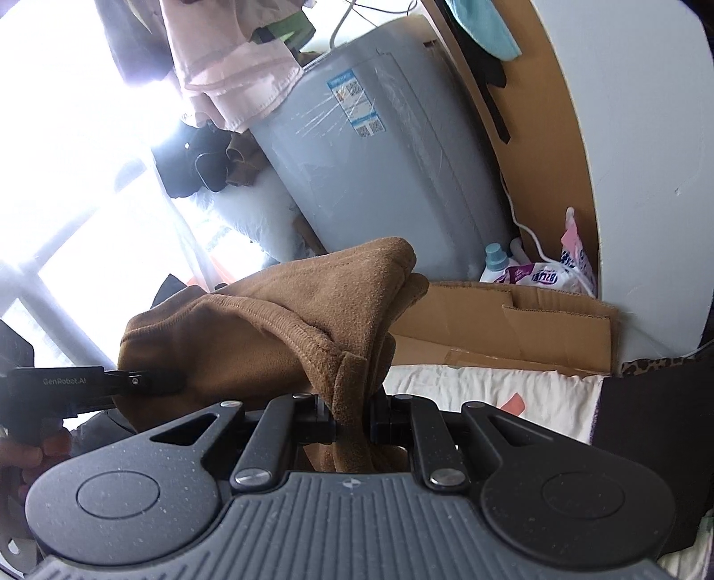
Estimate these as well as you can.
Query: Please report the distance between the lens and pixel (594, 370).
Result: about 21.6 in
Query: From the camera, how far is pixel (363, 203)?
Result: about 30.8 in
Query: Do you think pixel (435, 347) or pixel (337, 389) is closer to the camera?
Result: pixel (337, 389)
